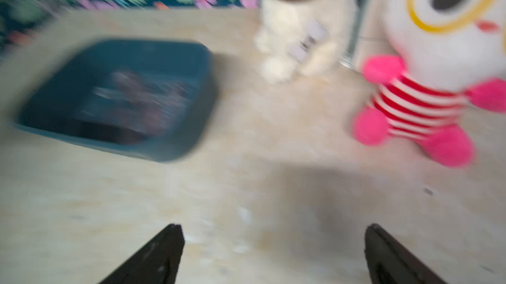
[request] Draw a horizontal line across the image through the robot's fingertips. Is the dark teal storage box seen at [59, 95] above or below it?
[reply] above
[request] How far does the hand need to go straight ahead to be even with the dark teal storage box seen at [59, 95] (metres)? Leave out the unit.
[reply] 0.233
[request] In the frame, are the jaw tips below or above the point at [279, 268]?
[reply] above
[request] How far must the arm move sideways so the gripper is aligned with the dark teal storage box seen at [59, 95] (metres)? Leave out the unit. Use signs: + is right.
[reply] -0.351
